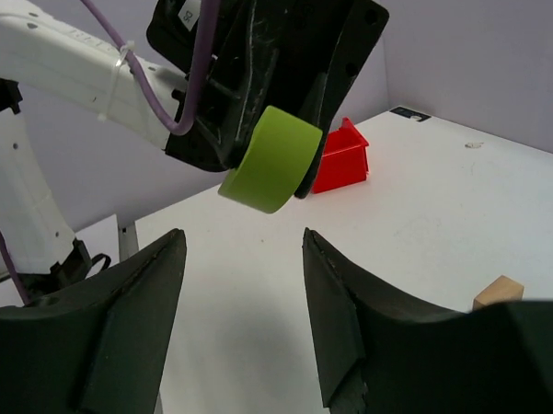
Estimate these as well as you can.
With x increasing toward the image's left edge, which of the green block located at 272,156 or the tan block located at 499,292 has the larger x? Answer: The green block.
Looking from the bottom of the picture upward, is the green block located at 272,156 seen earlier than the tan block located at 499,292? Answer: No.
Is it accurate to tell a viewer of this photo that the tan block located at 499,292 sits on the left side of the green block located at 272,156? Answer: No.
If the image were displayed upside down on a monitor, which of the tan block located at 499,292 or the green block located at 272,156 would a viewer see further down the screen? Answer: The green block.
Moving the tan block located at 499,292 and the green block located at 272,156 only sideways so that one eclipses the other as seen from the camera, which does the eclipsing, the tan block located at 499,292 or the green block located at 272,156? Answer: The green block.
